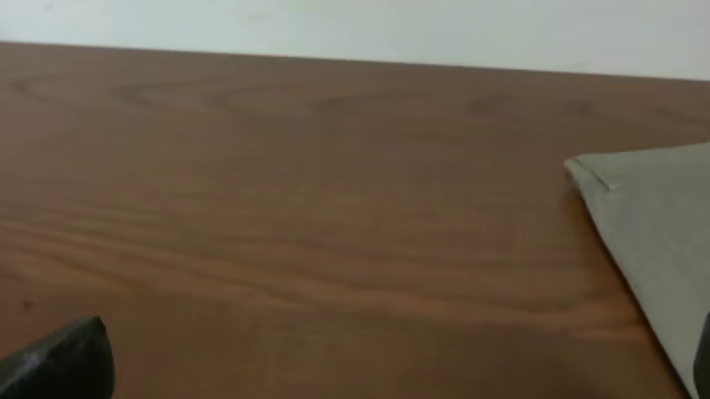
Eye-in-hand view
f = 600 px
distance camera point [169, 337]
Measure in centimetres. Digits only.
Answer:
33
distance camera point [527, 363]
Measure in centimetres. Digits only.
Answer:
30
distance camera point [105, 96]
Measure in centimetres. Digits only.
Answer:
56
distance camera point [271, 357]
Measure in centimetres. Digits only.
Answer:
31
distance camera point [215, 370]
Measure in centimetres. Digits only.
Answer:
31
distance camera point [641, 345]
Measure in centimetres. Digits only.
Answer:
30
